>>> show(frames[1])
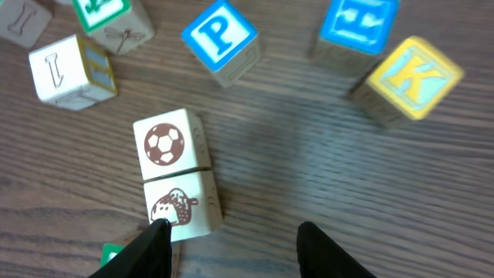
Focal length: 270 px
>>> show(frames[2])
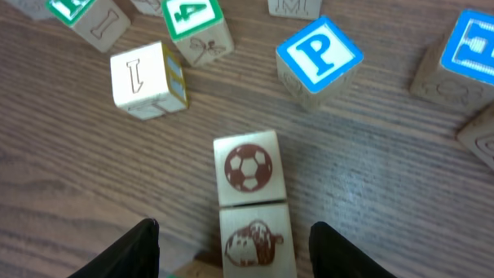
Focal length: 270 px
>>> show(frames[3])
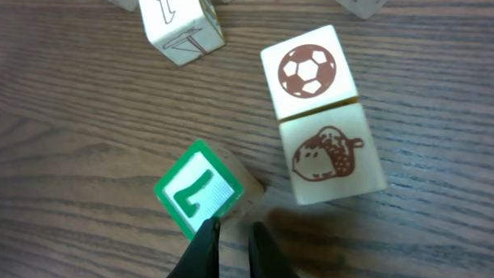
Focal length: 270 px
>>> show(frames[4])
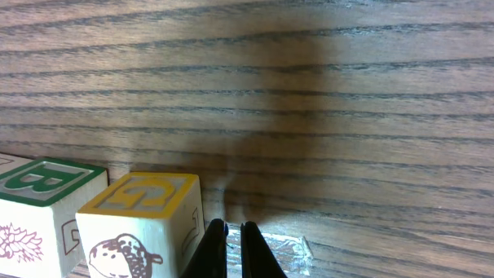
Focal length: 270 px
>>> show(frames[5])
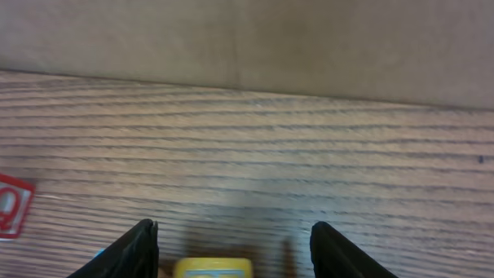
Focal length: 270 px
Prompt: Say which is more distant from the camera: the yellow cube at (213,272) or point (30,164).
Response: Of the yellow cube at (213,272) and point (30,164), the more remote from the camera is point (30,164).

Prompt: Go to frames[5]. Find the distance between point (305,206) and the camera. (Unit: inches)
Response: Judging by eye, point (305,206) is 5.5 inches from the camera.

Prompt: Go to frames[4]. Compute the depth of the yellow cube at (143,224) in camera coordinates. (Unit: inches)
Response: The depth of the yellow cube at (143,224) is 2.9 inches.

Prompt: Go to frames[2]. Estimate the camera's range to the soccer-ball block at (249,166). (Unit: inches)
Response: The soccer-ball block at (249,166) appears at a camera distance of 4.6 inches.

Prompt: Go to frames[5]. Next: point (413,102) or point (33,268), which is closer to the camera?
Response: Between point (413,102) and point (33,268), the one more in the foreground is point (33,268).

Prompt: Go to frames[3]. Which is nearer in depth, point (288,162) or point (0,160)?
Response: Depth-wise, of point (288,162) and point (0,160), the nearer is point (288,162).

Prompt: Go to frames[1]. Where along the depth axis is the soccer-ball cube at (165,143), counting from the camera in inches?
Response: The depth at the soccer-ball cube at (165,143) is 5.2 inches.

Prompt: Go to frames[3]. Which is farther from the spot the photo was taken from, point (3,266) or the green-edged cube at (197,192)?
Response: Of point (3,266) and the green-edged cube at (197,192), the camera is farther from point (3,266).

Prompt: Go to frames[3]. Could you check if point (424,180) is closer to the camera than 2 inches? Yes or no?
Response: no

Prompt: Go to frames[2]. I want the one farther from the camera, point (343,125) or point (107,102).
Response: Of point (343,125) and point (107,102), the more remote from the camera is point (107,102).

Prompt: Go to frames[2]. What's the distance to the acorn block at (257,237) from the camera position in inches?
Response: The acorn block at (257,237) is at a depth of 4.3 inches.

